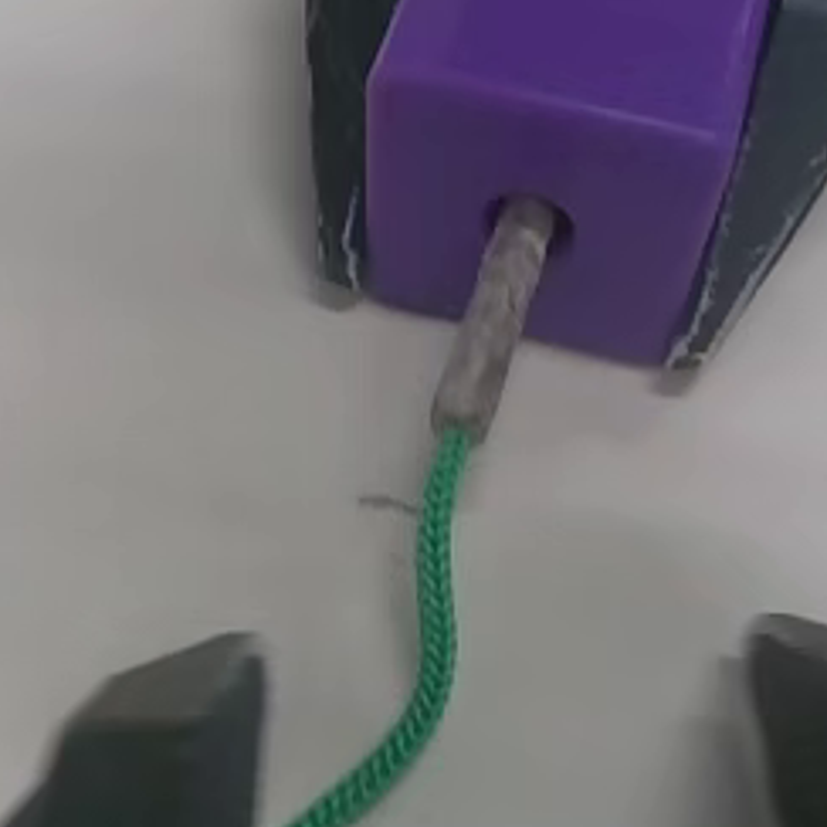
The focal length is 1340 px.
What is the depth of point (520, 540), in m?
0.111
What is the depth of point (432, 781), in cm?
10.0
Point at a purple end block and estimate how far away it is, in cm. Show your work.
Pixel: (567, 59)
Opposite edges: (380, 53), (735, 140)
Size in pixels = √((735 − 380)² + (140 − 53)²) = 366 px
True size ≈ 2.8 cm
Distance = focal length × true size / size in pixels = 1340 × 2.8 / 366 = 10.3 cm
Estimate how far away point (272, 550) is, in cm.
11.1
